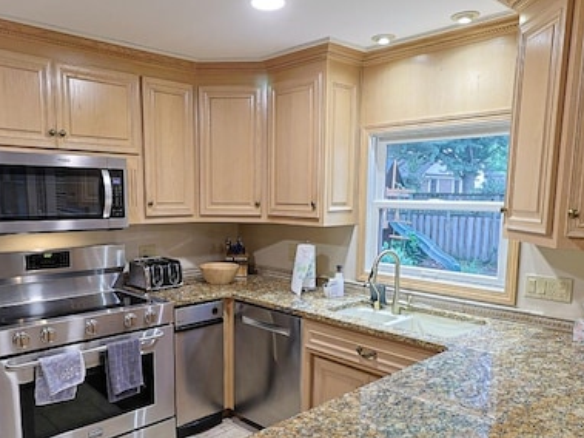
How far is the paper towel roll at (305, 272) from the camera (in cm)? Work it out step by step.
Edge pixels: (302, 243), (299, 295)
Real span ≈ 32.9 cm
Apparent span = √((302 − 299)² + (295 − 243)²) = 52 px
Focal length ≈ 520 px
Distance from the camera = focal length × real span ÷ apparent span = 520 × 32.9 ÷ 52 = 329.0 cm
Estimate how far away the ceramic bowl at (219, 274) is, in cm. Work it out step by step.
Edge pixels: (199, 268), (239, 268)
Real span ≈ 27.2 cm
Apparent span = 239 − 199 = 40 px
Distance from the camera = focal length × real span ÷ apparent span = 520 × 27.2 ÷ 40 = 353.6 cm
